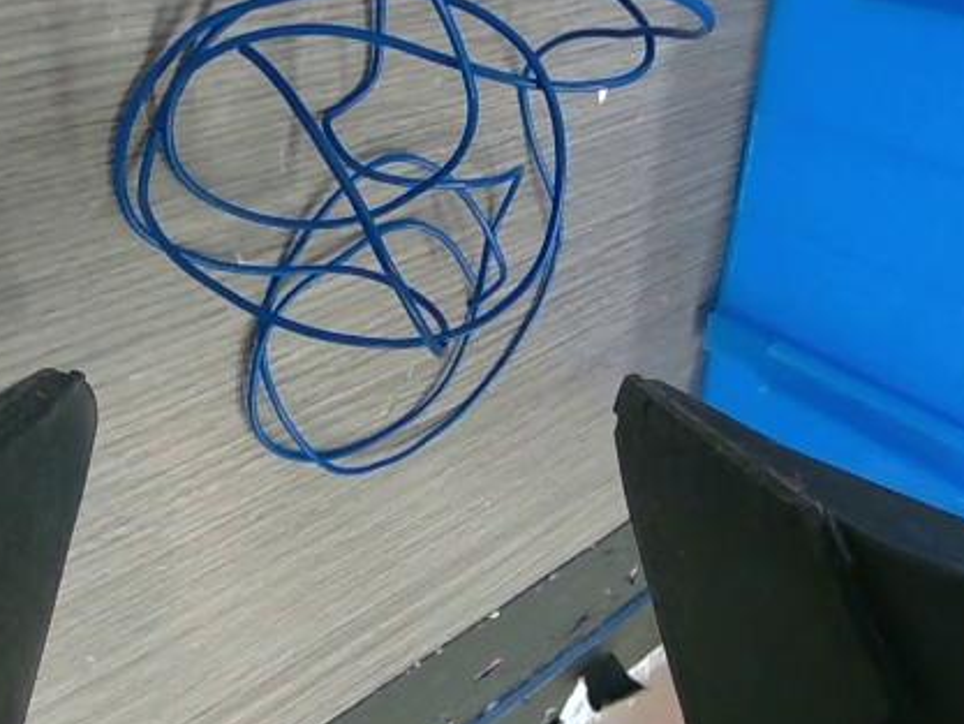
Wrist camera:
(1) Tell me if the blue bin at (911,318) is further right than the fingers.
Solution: Yes.
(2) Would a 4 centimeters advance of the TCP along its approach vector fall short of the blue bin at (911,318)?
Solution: Yes.
